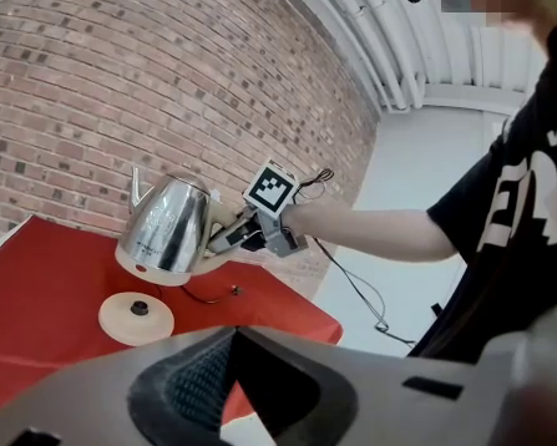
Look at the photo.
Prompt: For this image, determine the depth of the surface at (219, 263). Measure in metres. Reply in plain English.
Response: From the viewpoint of this photo, the surface at (219, 263) is 0.348m away.

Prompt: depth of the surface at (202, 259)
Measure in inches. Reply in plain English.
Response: The surface at (202, 259) has a depth from the camera of 12.9in.

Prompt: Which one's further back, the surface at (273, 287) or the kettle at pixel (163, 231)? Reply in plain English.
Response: Depth comparison of the surface at (273, 287) and the kettle at pixel (163, 231): the farther is the surface at (273, 287).

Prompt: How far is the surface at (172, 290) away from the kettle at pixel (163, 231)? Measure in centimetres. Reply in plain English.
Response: In the real scene, the surface at (172, 290) and the kettle at pixel (163, 231) are separated by 31.4cm, point to point.

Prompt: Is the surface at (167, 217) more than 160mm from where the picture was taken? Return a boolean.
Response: true

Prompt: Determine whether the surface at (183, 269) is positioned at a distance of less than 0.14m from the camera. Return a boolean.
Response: false

